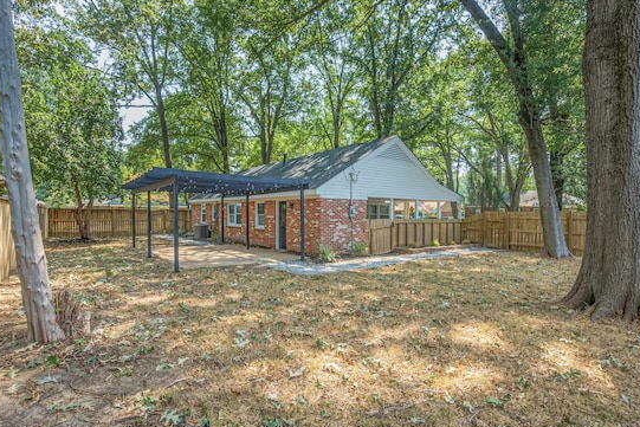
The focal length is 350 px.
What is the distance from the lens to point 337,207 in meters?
12.4

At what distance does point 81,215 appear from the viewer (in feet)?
54.8

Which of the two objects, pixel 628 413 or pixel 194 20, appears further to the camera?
pixel 194 20

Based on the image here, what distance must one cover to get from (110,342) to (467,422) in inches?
152

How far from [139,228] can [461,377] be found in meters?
22.7

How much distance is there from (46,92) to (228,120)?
10.7 m

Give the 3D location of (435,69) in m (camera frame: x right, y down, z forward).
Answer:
(6.18, -7.72, 18.95)

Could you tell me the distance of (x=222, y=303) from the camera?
19.4 ft

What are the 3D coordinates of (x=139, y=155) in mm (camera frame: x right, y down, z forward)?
(-12361, -3956, 23619)

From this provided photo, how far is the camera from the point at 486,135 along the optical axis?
79.0ft

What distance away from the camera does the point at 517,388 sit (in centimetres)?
311

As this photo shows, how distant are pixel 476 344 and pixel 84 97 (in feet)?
59.7

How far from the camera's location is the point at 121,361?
3611 mm

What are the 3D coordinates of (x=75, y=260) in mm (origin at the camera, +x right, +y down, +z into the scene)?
(-7594, 1464, 10679)

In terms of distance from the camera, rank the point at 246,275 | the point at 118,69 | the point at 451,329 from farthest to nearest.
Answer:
1. the point at 118,69
2. the point at 246,275
3. the point at 451,329

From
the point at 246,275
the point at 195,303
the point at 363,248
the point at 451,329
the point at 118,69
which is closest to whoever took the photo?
the point at 451,329

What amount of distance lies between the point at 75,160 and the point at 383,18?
660 inches

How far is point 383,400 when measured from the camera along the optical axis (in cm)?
293

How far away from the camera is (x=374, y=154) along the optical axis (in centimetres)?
1344

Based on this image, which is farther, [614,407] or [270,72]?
[270,72]

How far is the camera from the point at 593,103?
5239mm

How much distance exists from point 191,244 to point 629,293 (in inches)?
597

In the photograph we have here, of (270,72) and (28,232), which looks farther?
(270,72)
